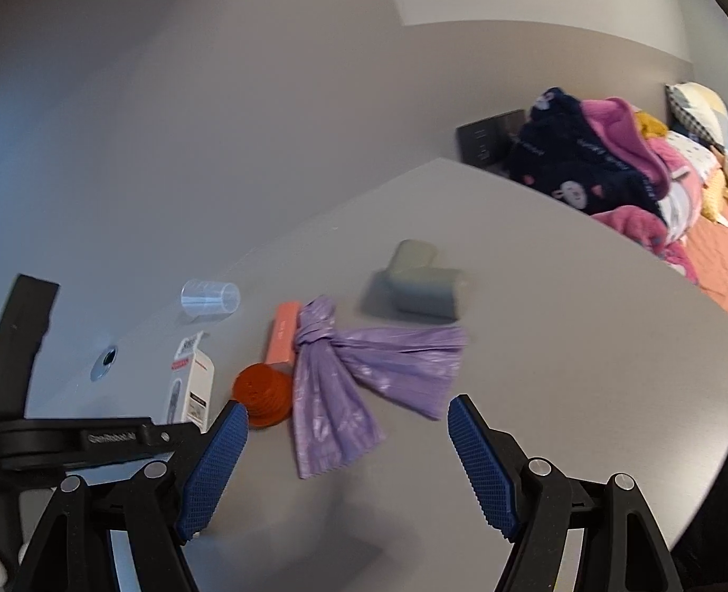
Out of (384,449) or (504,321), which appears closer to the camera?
(384,449)

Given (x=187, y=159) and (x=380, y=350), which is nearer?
(x=380, y=350)

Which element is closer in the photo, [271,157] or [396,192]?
[271,157]

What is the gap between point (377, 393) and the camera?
20.7 centimetres

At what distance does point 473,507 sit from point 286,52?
453 millimetres

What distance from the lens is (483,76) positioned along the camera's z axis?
41.1 centimetres

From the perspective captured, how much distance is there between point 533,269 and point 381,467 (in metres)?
0.20

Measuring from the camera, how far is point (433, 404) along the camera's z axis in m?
0.19

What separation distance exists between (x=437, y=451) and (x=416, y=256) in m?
0.14

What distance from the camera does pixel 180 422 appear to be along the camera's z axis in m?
0.18

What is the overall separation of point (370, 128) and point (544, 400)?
0.38 meters

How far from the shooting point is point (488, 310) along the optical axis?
0.23 meters

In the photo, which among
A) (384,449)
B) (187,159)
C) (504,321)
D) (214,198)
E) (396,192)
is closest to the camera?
(384,449)

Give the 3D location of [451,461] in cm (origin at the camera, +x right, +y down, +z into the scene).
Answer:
(5.1, 9.2, 16.0)

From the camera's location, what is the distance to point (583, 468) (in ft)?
0.42

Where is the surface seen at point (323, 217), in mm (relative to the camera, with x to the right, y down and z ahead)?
(-52, -104, 416)

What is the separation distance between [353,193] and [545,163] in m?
0.30

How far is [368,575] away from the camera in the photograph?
122 mm

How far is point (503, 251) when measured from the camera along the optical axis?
27.3 centimetres

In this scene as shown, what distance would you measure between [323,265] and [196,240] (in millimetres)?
180

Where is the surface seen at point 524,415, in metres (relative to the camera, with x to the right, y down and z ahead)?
(0.096, 0.069, 0.165)

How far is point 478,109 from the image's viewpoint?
443 millimetres

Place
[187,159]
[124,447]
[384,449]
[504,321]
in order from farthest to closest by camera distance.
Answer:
[187,159] → [504,321] → [384,449] → [124,447]
